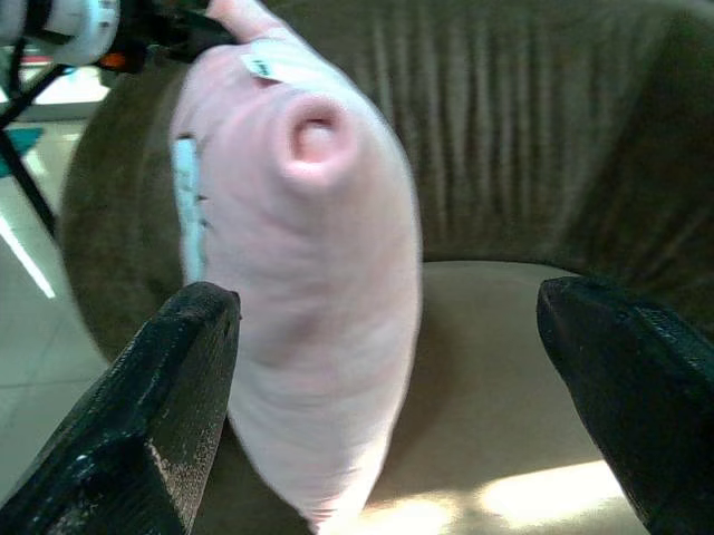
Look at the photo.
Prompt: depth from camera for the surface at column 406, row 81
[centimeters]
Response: 55.7 centimeters.

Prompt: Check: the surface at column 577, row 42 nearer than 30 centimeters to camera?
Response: No.

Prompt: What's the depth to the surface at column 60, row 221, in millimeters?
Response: 416 millimeters.

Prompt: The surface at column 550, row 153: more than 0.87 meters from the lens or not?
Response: No.

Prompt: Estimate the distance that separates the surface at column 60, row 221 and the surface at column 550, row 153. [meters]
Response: 0.557 meters.

